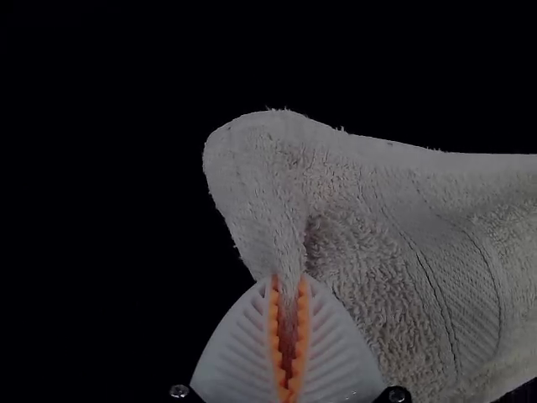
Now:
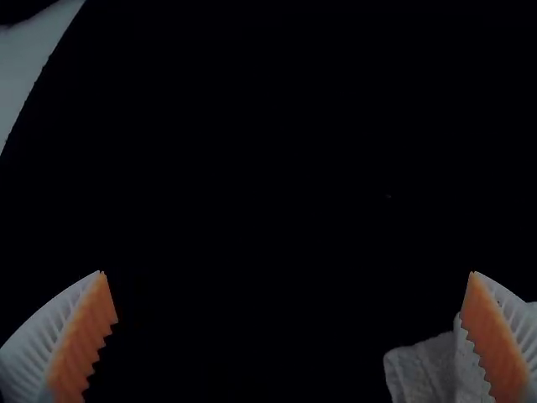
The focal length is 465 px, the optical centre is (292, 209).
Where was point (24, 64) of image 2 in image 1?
out of view
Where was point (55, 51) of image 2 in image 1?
out of view
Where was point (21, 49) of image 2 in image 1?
out of view
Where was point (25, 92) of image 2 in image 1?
out of view
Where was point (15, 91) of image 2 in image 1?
out of view
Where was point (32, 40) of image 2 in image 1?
out of view
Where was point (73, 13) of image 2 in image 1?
out of view
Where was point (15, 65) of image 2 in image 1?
out of view
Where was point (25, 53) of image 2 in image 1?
out of view
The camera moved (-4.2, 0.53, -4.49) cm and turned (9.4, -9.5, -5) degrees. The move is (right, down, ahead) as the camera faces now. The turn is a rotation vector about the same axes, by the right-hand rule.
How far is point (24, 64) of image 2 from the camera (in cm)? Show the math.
Match in image 1: out of view, so can't triangulate
Depth by eye ~ 46.9 cm
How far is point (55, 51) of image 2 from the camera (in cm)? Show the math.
Match in image 1: out of view, so can't triangulate
Depth by eye ~ 45.0 cm
